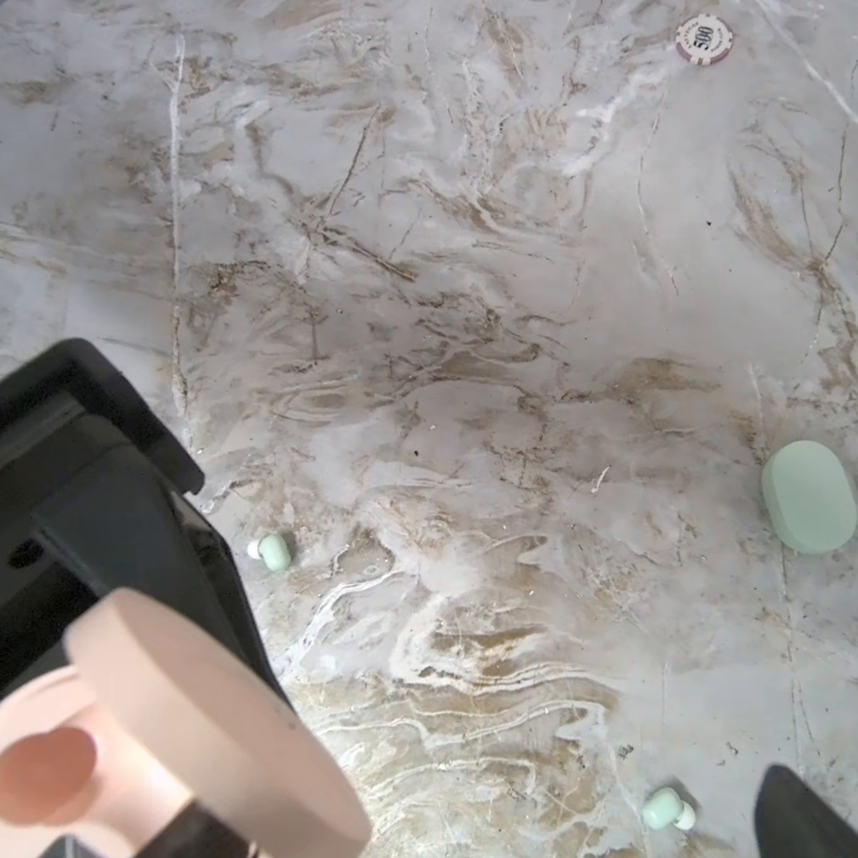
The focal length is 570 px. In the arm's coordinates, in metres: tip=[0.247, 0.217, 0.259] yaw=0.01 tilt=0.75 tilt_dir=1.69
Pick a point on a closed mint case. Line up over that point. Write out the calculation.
Closed mint case: at (808, 497)
Spot straight below the gripper: (541, 689)
Gap right in the picture ≈ 0.151 m
Gap up in the picture ≈ 0.096 m
Picture right, in the arm's axes = (cos(yaw), sin(yaw)) = (cos(0.01), sin(0.01)) = (1.000, 0.010)
Picture up, in the arm's axes = (-sin(yaw), cos(yaw)) = (-0.010, 1.000)
Move = gap right * picture right + gap up * picture up = 0.151 * (1.000, 0.010) + 0.096 * (-0.010, 1.000) = (0.150, 0.098) m
Target = tip + move = (0.247, 0.217) + (0.150, 0.098) = (0.397, 0.315) m
Distance to move = sqrt(0.150^2 + 0.098^2) = 0.179 m
Already lined up (within 0.02 m)? 0.179 >= 0.02, so no
